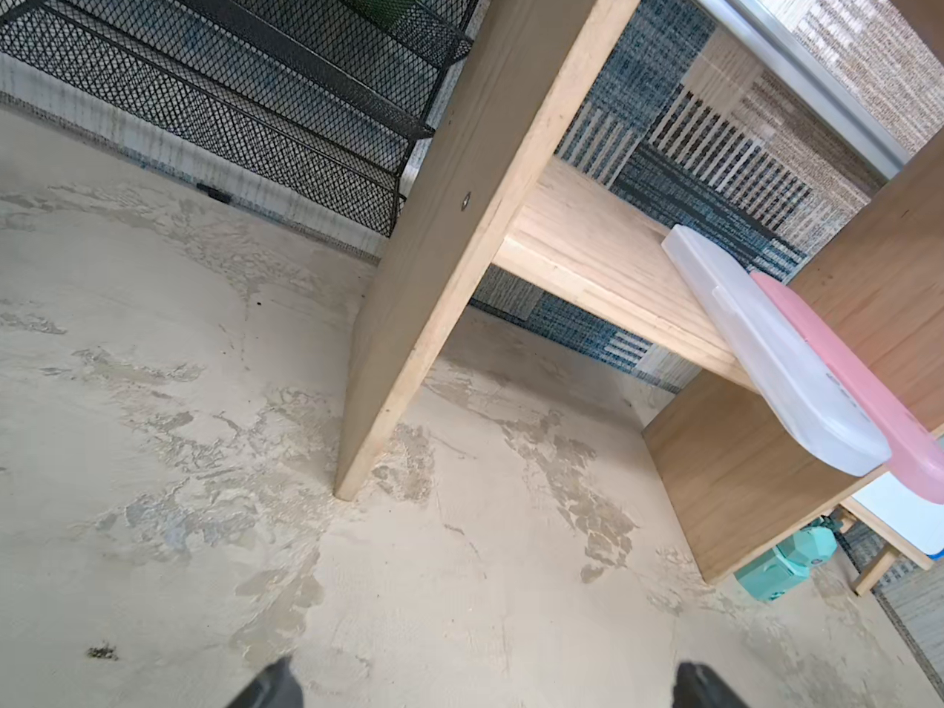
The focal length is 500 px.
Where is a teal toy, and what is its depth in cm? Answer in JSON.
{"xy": [779, 568], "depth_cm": 51.5}
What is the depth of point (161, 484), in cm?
29.8
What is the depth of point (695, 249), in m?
0.354
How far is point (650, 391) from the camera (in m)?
0.742
